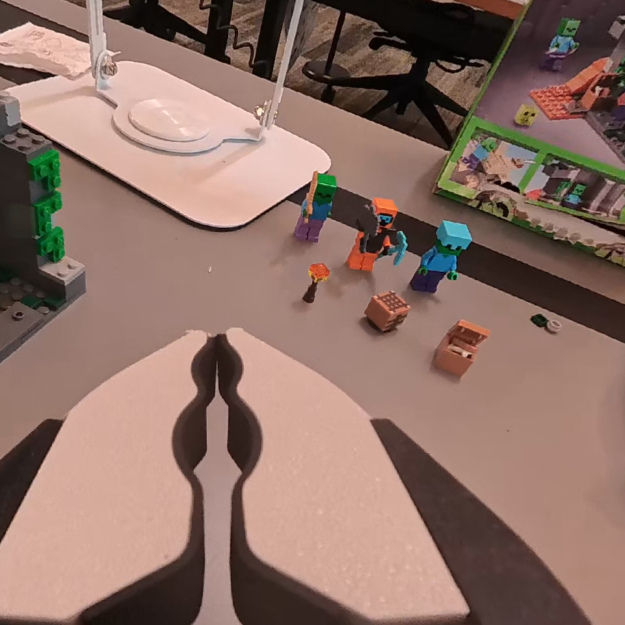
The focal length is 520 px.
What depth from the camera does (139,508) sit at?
71 millimetres

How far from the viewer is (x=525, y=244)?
0.433 metres

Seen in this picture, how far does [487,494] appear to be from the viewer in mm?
243

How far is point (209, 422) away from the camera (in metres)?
0.224

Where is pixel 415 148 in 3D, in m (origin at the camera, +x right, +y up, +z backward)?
(0.082, 0.141, -0.519)

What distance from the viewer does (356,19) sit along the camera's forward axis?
3738 millimetres

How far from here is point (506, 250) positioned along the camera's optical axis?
1.378 feet

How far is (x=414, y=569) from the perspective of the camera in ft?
0.228

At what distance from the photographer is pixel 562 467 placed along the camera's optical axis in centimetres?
27.0

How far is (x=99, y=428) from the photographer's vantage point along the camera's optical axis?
8.6 centimetres
